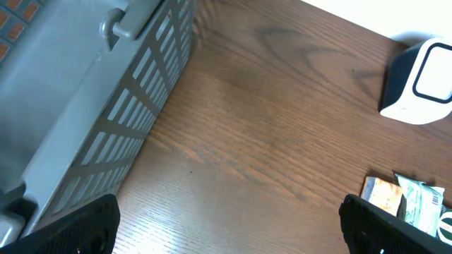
### Say whether the arm needs to shift left or right to align with the grey slotted basket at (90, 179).
left

### What's the remaining forward stroke to the grey slotted basket?
3.1 inches

